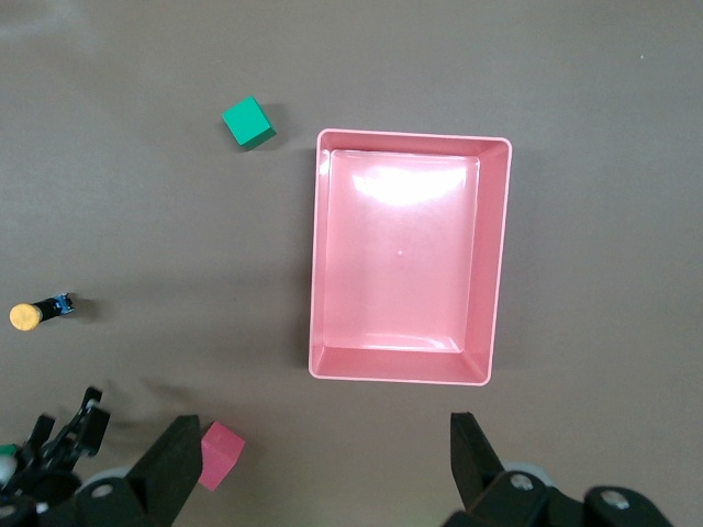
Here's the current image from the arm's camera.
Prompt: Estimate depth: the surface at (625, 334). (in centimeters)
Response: About 65.3 cm.

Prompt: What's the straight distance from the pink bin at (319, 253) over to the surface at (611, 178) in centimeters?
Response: Just about 44.3 cm.

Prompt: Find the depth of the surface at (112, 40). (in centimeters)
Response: 60.6 cm or so.

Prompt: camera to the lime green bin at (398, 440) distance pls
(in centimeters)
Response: I don't see any lime green bin in this image.

